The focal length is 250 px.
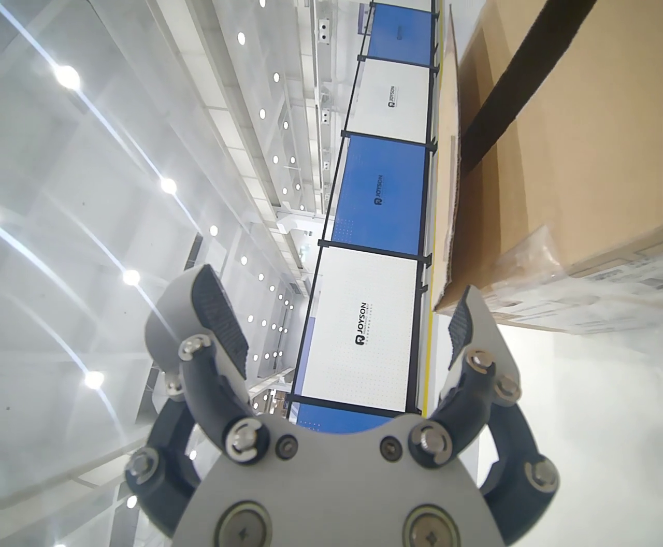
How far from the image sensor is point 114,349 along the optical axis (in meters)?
6.097

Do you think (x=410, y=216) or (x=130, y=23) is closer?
(x=410, y=216)

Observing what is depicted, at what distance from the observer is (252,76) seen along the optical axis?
7068mm

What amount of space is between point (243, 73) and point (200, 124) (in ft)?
6.158

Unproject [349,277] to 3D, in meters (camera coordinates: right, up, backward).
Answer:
(0.112, -0.039, -2.456)

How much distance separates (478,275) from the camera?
184mm

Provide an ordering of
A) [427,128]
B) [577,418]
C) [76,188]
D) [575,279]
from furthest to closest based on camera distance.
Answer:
[76,188] > [427,128] > [577,418] > [575,279]

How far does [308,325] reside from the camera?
2.316 metres

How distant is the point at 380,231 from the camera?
259.9 centimetres

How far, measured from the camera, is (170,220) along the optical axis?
6.719m

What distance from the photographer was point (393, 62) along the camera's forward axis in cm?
322.2

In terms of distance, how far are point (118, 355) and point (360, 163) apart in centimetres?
779.6

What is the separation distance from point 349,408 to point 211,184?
8.188m

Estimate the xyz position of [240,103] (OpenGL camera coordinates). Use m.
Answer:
(-3.012, 5.170, -7.302)

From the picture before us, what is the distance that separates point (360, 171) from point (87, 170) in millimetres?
5751

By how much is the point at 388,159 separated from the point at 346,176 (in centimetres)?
53.2

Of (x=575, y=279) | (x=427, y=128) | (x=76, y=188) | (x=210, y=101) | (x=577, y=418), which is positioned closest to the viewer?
(x=575, y=279)

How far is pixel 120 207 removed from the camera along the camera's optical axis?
17.875 ft

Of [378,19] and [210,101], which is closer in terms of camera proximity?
[378,19]

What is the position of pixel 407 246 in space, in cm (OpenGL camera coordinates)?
(71.6, 28.1, -257.3)

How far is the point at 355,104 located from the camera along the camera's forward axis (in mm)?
3032

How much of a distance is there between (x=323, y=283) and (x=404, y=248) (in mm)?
910

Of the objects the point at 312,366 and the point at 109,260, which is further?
the point at 109,260
